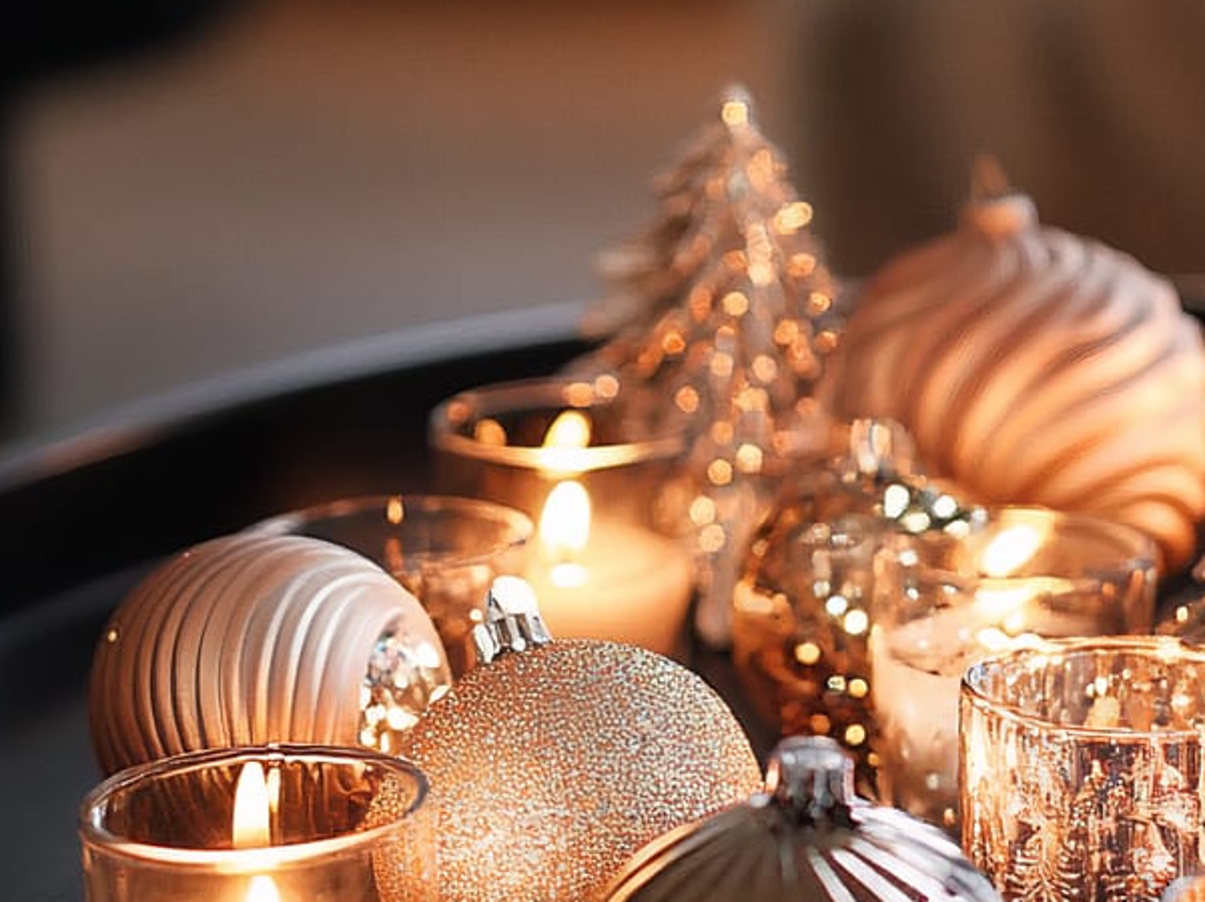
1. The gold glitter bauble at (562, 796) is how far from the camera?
28.9 inches
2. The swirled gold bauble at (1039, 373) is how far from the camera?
35.5 inches
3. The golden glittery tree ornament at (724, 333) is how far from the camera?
37.7 inches
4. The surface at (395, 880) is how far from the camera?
27.2 inches
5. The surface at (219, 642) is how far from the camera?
31.1 inches
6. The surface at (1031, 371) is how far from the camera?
35.5 inches
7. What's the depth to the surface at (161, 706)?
31.4 inches
